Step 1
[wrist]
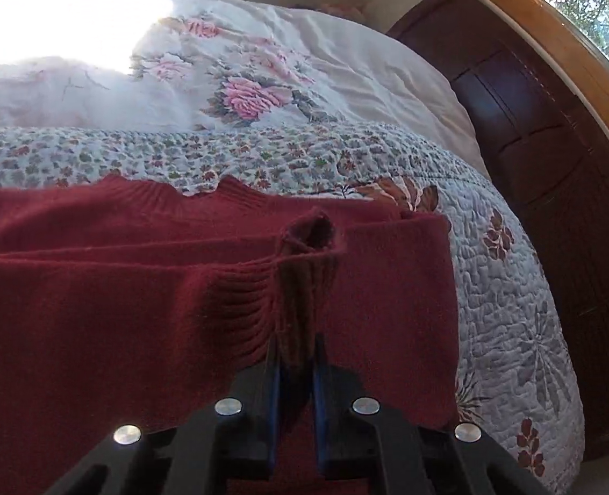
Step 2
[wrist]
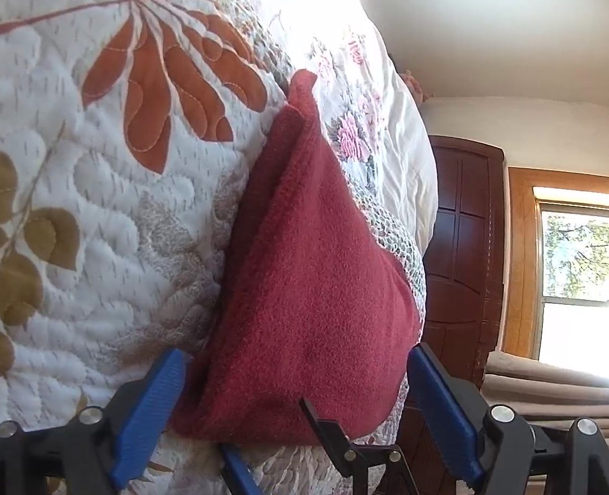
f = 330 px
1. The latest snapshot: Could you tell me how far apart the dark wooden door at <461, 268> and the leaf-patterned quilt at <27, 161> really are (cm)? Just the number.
150.5
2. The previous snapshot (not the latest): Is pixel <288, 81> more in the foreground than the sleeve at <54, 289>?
no
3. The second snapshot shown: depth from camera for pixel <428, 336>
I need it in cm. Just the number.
126.6
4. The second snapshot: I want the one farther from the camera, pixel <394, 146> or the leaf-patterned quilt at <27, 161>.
pixel <394, 146>
